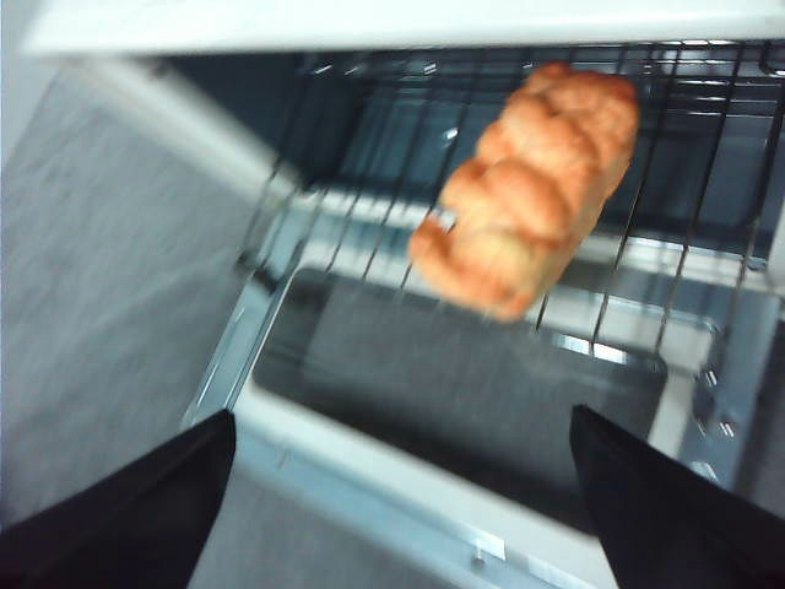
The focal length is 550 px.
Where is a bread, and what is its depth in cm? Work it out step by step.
Position in the image: (543, 171)
Endpoints: (455, 300), (607, 75)
Size in pixels = √((607 - 455)² + (300 - 75)²) = 272 px
True size ≈ 10.4 cm
Distance from the camera = focal length · true size / size in pixels = 550 · 10.4 / 272 = 21.0 cm
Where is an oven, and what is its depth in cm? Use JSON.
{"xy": [410, 416], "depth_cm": 32.6}
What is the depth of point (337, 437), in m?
0.34
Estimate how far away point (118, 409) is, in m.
0.44
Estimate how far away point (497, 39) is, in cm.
13.1
